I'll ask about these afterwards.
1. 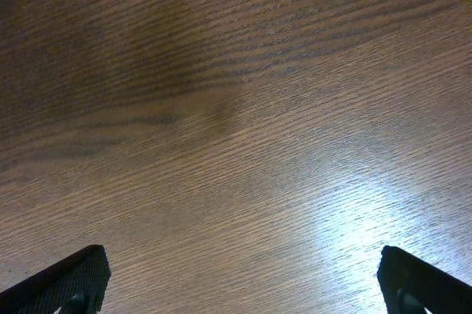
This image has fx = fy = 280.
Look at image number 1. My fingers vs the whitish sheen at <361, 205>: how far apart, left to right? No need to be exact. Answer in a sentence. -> In the left-right direction, the whitish sheen at <361, 205> is displaced from the claw by 8 cm right.
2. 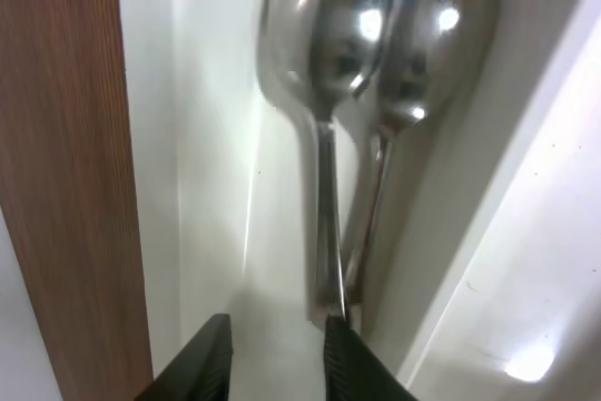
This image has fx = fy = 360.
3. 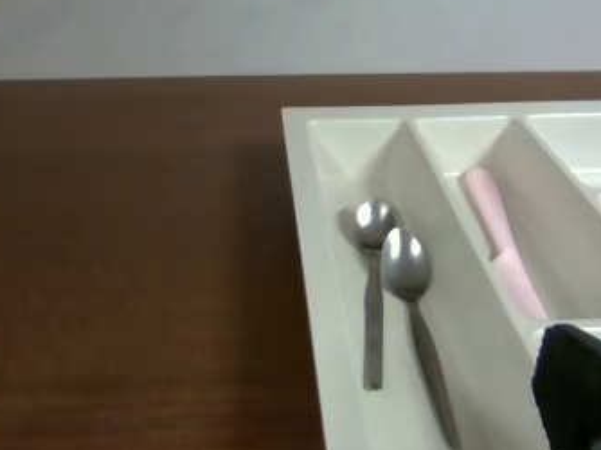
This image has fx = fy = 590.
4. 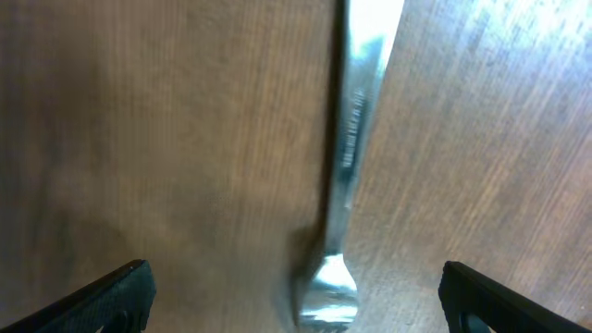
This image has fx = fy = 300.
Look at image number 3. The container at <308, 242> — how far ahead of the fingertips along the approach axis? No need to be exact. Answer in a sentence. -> The gripper's remaining advance to be level with the container at <308, 242> is 19 cm.
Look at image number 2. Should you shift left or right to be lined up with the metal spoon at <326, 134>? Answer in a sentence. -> Compared with the jaws, the metal spoon at <326, 134> is off to the right.
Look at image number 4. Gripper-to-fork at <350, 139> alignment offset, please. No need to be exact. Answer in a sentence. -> To line the gripper up with the fork at <350, 139>, it should move 2 cm right and 3 cm up.
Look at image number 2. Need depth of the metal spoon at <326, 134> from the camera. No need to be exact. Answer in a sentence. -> From the lens, the metal spoon at <326, 134> is about 15 cm away.
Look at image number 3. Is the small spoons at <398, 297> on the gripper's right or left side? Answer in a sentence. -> The small spoons at <398, 297> are positioned to the gripper's right.
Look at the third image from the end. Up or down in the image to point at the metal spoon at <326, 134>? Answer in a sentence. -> To face the metal spoon at <326, 134> head-on, the arm should shift in its camera frame up.
